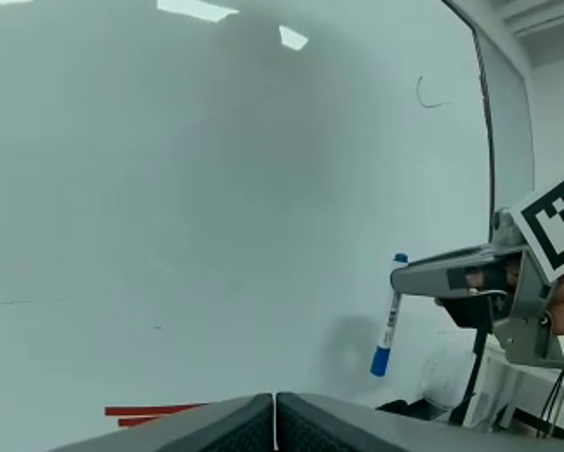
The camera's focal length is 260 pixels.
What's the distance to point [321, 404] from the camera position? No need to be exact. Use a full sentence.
The distance between the lens and point [321, 404] is 3 inches.
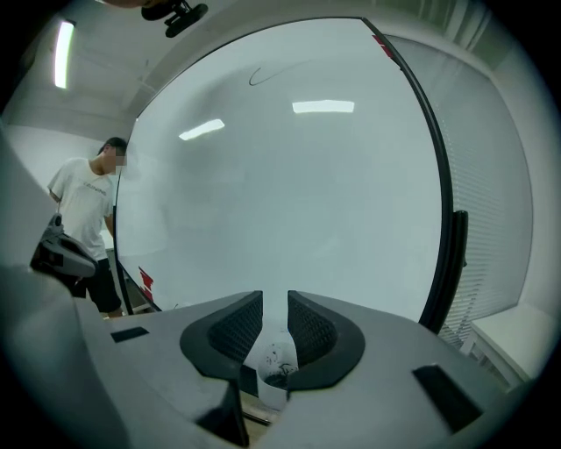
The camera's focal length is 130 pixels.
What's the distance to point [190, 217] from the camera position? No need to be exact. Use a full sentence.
The distance between the lens and point [190, 217] is 8 inches.
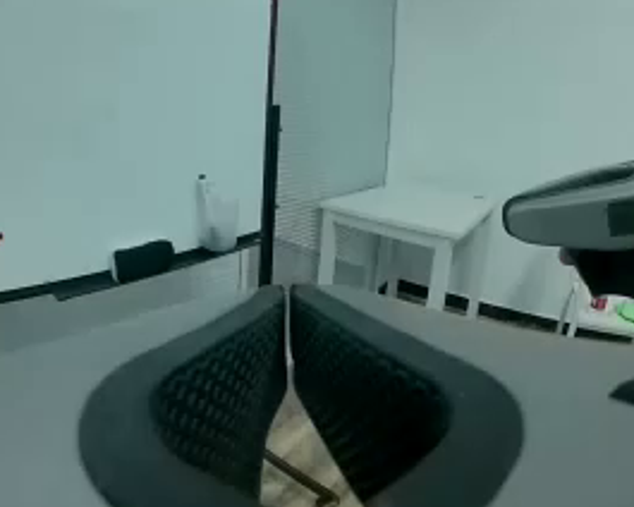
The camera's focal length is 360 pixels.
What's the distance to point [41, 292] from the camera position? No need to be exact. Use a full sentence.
The distance between the lens and point [41, 292] is 21 inches.
